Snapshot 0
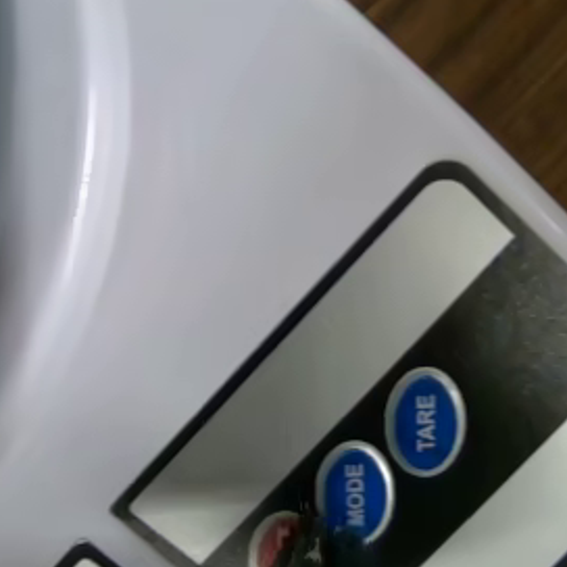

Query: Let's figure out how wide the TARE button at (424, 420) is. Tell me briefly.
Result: That'd be about 1.1 cm.
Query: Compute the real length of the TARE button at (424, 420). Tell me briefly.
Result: Looks like 1.6 cm.
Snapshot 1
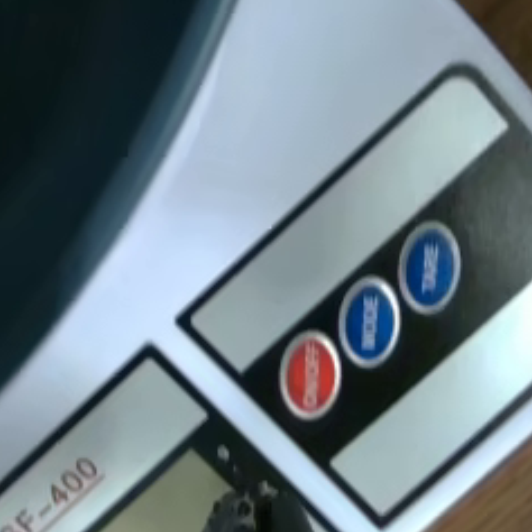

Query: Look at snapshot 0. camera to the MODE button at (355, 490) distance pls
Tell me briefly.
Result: That's 9.7 cm.
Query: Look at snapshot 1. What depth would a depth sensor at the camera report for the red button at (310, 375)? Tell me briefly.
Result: Roughly 13.2 cm from the viewpoint.
